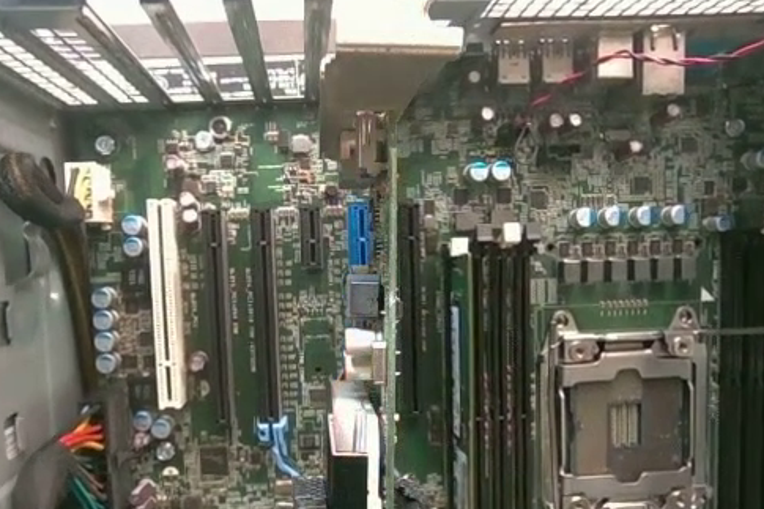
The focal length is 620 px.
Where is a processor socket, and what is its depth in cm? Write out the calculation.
Location: (621, 393)
Edges: (542, 425), (704, 419)
Span in pixels = sqrt((704 - 542)**2 + (425 - 419)**2) = 162 px
Physical span ~ 7.5 cm
Depth = focal length * physical span / span in pixels = 620 * 7.5 / 162 = 28.7 cm
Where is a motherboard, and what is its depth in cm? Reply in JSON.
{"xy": [589, 254], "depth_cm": 26.9}
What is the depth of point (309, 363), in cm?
26.9
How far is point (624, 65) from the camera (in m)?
0.235
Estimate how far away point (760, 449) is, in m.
0.277
